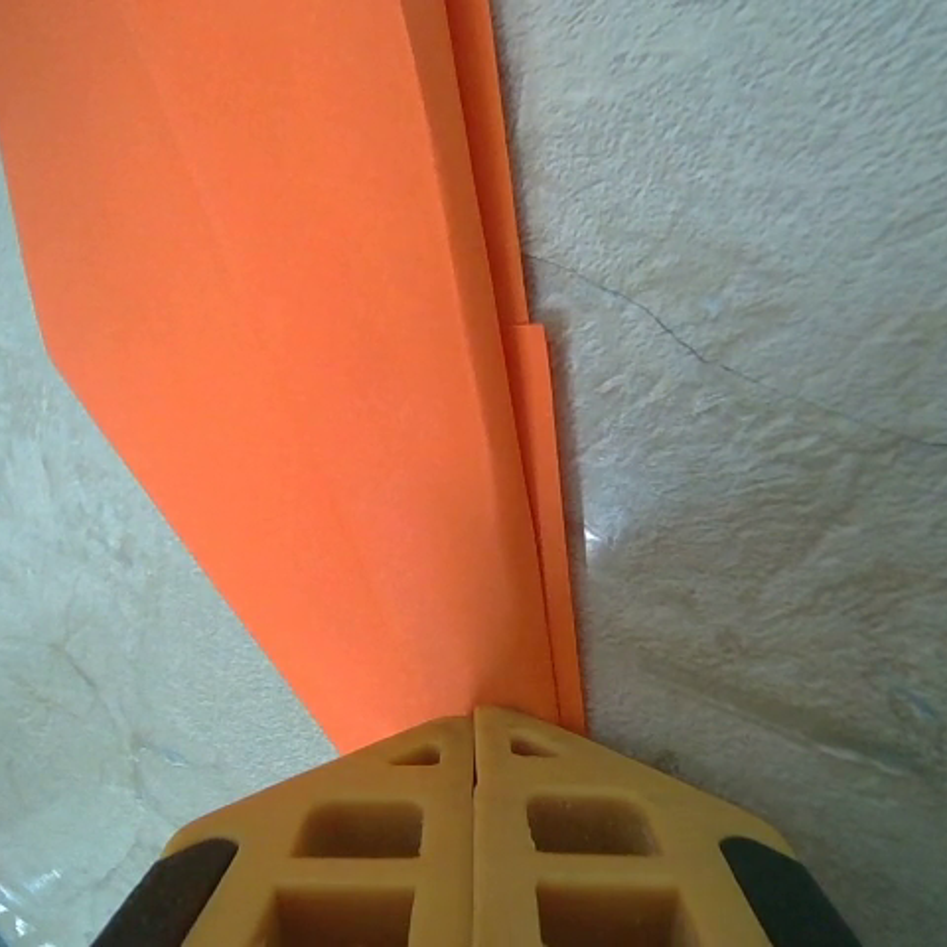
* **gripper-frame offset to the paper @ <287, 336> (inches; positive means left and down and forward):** [1, -2, 1]
